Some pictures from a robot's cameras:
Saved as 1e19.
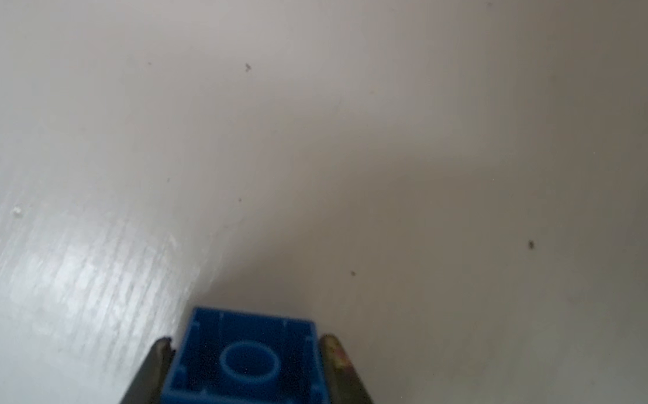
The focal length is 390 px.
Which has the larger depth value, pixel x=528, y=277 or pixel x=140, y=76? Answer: pixel x=528, y=277
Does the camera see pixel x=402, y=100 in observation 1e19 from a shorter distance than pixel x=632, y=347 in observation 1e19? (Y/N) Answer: Y
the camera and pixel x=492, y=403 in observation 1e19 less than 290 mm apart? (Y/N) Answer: Y
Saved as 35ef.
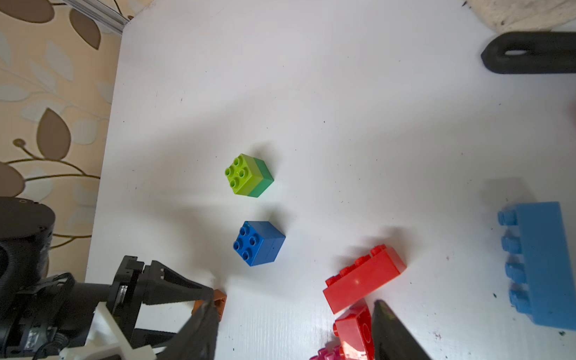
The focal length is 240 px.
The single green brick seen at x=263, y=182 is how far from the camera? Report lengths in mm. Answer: 273 mm
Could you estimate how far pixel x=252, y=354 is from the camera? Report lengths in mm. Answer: 261 mm
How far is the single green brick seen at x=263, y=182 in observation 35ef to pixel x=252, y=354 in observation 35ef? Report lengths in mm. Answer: 180 mm
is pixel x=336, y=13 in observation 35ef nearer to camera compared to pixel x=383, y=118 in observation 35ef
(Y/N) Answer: N
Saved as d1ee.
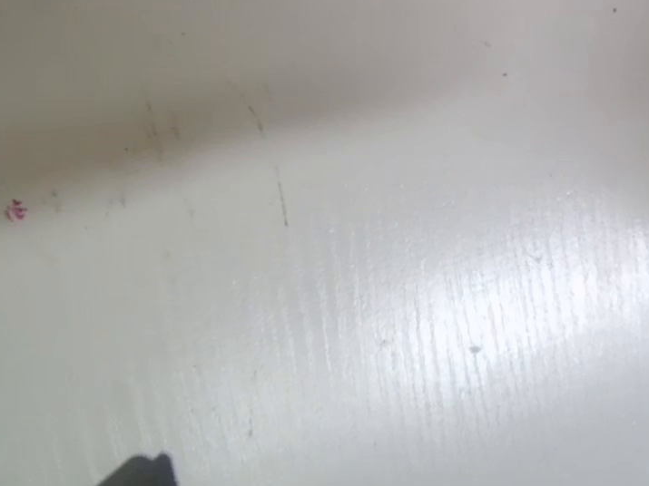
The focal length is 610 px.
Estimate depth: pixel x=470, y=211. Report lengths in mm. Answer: 171 mm
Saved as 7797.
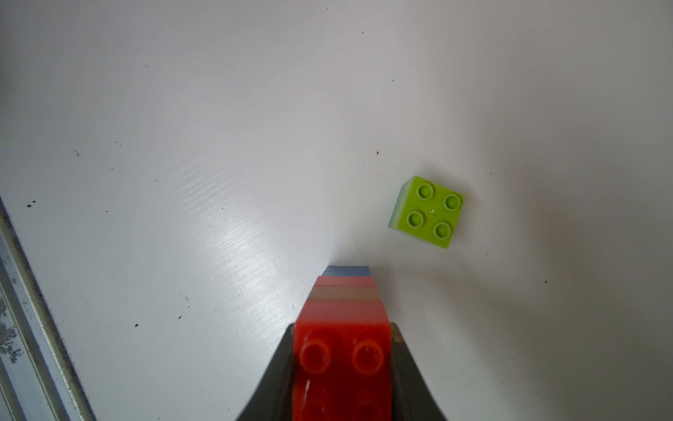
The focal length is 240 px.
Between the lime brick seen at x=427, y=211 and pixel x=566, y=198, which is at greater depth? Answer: pixel x=566, y=198
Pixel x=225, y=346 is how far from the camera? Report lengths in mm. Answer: 173 mm
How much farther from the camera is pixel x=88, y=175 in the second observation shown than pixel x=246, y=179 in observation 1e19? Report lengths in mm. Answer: 519 mm
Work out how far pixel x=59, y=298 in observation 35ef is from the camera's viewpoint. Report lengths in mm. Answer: 222 mm
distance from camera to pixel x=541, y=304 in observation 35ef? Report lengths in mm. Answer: 125 mm
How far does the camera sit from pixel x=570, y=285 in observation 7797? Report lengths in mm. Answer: 167 mm
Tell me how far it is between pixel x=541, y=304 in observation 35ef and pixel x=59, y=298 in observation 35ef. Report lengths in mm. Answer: 366 mm
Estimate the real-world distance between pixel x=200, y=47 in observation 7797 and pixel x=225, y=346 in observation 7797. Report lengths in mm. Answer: 217 mm
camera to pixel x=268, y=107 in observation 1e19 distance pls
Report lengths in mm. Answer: 94 mm
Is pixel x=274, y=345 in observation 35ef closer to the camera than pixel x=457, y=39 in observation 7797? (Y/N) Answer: N
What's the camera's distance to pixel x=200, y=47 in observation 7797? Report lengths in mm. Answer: 187 mm
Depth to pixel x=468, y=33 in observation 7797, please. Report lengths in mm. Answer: 181 mm
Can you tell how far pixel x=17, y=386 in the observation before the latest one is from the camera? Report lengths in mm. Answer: 171 mm
